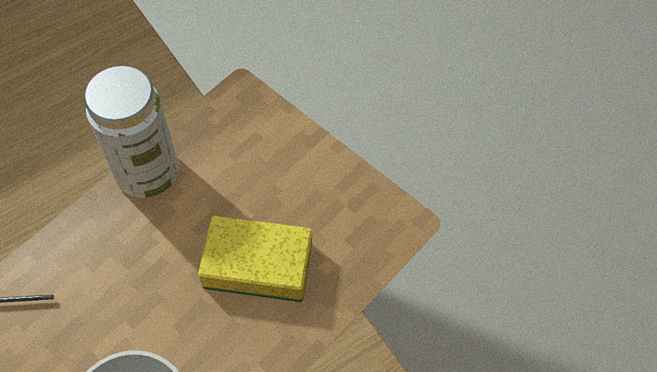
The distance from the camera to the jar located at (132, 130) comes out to 67.4 cm.
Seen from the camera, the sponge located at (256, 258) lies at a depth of 70.9 cm.
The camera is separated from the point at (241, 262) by 70.7 cm.
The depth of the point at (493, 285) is 157.5 cm.
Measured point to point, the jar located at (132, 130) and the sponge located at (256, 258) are 15.4 cm apart.
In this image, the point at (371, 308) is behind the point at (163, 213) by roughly 78.2 cm.
